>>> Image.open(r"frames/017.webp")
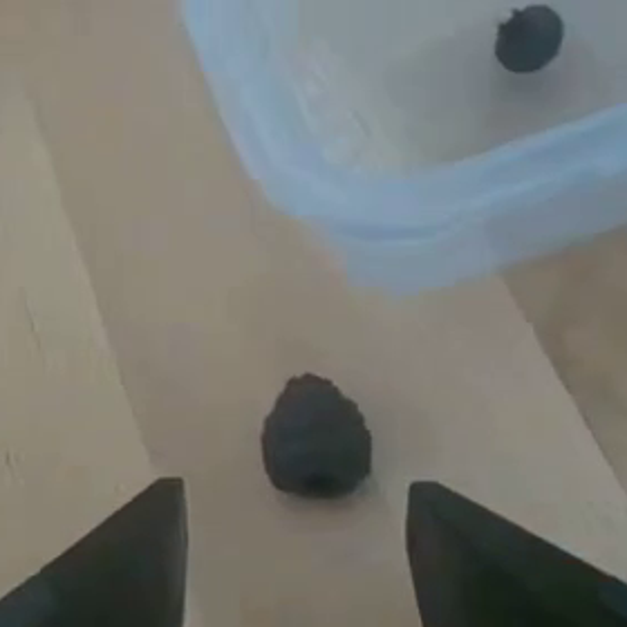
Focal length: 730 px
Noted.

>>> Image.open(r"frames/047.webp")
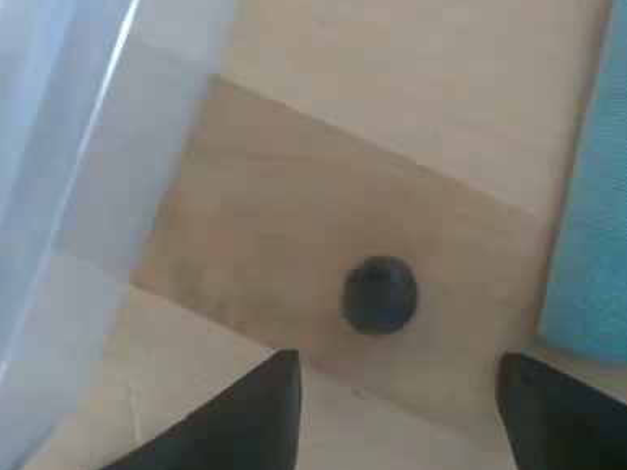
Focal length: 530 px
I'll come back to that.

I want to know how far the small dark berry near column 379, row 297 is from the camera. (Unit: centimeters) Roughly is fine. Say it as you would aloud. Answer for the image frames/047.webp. ten centimetres
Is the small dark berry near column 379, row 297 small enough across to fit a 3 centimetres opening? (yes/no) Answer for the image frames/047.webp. yes
